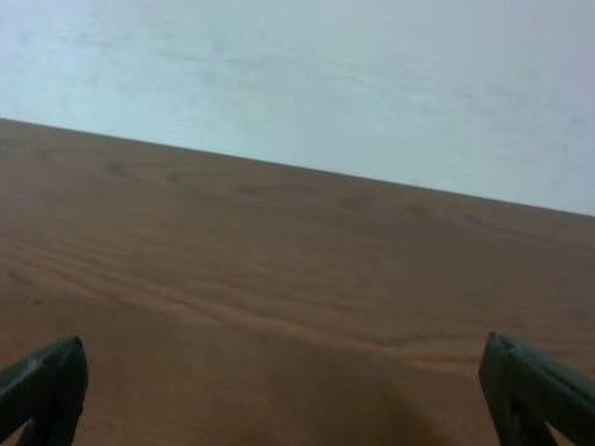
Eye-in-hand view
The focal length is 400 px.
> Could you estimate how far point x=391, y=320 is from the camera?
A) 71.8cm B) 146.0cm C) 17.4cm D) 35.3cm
D)
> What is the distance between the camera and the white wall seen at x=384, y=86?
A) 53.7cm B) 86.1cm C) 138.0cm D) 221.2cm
A)
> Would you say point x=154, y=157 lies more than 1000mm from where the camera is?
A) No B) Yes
A)
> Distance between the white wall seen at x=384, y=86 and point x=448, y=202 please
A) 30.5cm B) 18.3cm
B)
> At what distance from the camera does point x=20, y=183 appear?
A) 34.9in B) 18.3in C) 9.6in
B)
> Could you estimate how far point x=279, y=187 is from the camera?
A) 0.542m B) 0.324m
A)
